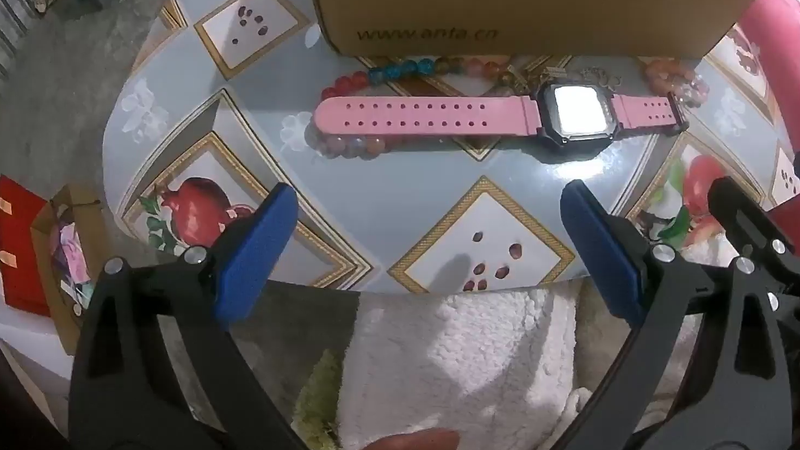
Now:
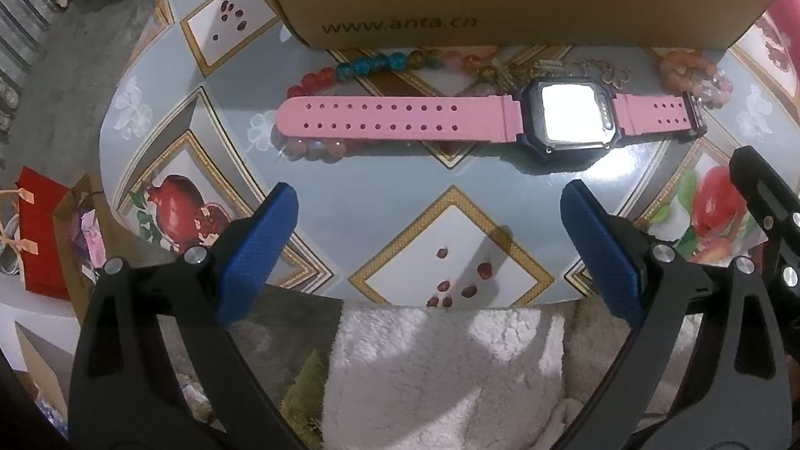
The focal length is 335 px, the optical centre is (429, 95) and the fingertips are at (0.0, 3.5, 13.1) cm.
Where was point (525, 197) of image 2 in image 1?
[546, 183]
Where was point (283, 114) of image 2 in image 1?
[322, 113]
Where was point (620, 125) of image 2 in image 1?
[619, 120]
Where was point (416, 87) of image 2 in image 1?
[443, 91]
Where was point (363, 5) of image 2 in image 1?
[403, 15]
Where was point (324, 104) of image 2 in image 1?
[363, 104]
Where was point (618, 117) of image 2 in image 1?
[616, 113]
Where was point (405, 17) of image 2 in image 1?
[435, 27]
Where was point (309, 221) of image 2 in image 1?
[348, 217]
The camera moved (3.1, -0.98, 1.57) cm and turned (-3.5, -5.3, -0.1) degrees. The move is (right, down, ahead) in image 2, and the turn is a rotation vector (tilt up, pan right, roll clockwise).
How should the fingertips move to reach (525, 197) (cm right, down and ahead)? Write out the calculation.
In image 1: (546, 183)
Lens distortion: small
Corrected for the turn = (546, 183) rotated by (3.5, 5.3, 0.1) degrees = (580, 165)
Shift in x = 580 - 525 = 55 px
Pixels from centre = 580 - 429 = 151 px
Depth = (focal length * move right - pixels from centre * move ahead) / shift = (335 * 3.1 - 151 * 1.57) / 55 = (1038.5 - 237.07) / 55 = 801.43 / 55 = 14.6 cm
Right of the camera ~ 4.4 cm
Down from the camera ~ 4.7 cm
Offset = (right, down, depth) - fingertips = (4.4, 4.7, 14.6) - (0.0, 3.5, 13.1) = (4.4, 1.2, 1.5) cm
Between the fingers? maybe
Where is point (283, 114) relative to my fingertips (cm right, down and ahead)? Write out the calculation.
In image 1: (322, 113)
Lens distortion: too large to triangulate
Depth ~ 14.6 cm
Right of the camera ~ -6.8 cm
Down from the camera ~ 0.9 cm
Offset = (right, down, depth) - fingertips = (-6.8, 0.9, 14.6) - (0.0, 3.5, 13.1) = (-6.8, -2.6, 1.5) cm
Between the fingers? no
